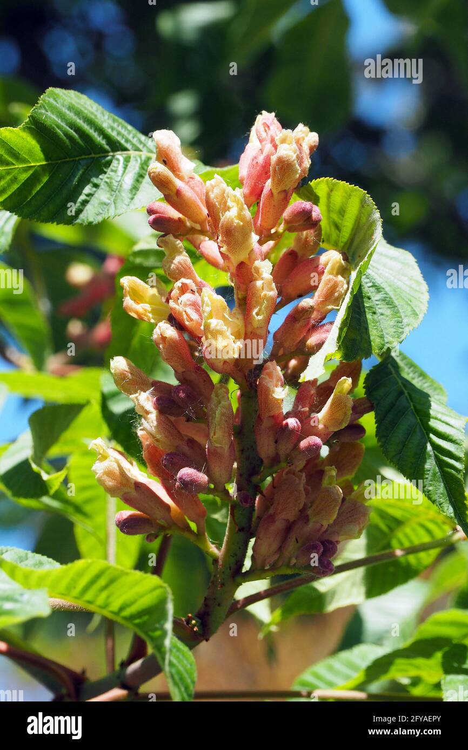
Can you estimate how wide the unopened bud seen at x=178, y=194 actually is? 0.8 cm
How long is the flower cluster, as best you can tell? 13.3 cm
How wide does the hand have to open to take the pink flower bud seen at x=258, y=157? 0.8 cm
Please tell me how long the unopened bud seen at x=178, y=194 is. 2.5 cm
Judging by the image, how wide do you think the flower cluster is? 7.2 cm
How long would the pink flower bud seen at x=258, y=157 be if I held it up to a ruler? 2.9 cm
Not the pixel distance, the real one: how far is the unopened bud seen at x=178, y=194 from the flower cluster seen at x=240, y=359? 5.6 cm
